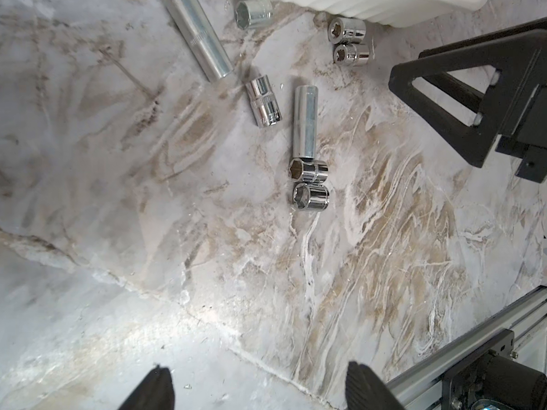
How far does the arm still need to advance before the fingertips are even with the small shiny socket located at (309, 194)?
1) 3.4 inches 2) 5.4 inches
2

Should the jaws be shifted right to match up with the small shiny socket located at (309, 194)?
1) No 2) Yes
2

